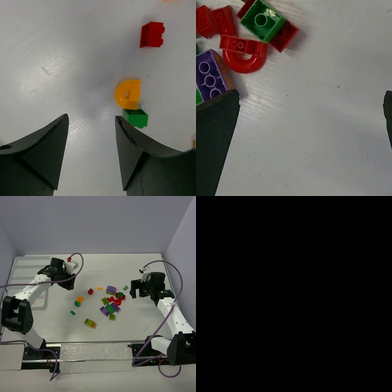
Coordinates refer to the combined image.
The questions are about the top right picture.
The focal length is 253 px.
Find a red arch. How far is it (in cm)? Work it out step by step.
Position in the image: (245, 54)
Opposite edges: (223, 52), (266, 60)
Apparent span = √((266 − 223)² + (60 − 52)²) = 44 px
Real span ≈ 4.8 cm
Distance from the camera = focal length × real span ÷ apparent span = 253 × 4.8 ÷ 44 = 27.6 cm
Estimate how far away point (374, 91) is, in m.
0.276
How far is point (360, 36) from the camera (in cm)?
27.6
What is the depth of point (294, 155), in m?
0.289
